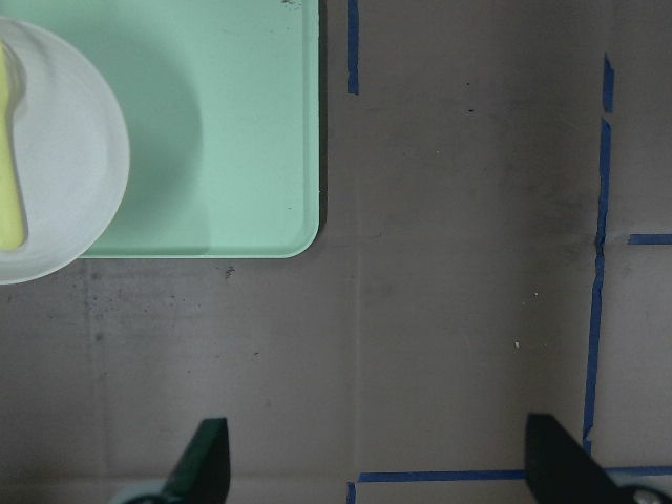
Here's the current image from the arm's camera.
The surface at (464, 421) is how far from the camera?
It's roughly 47.7 centimeters from the lens.
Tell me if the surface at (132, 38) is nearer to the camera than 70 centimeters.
yes
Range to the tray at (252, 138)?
44.1 centimeters or so.
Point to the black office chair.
I'd need a view that shows the black office chair, and this one doesn't.
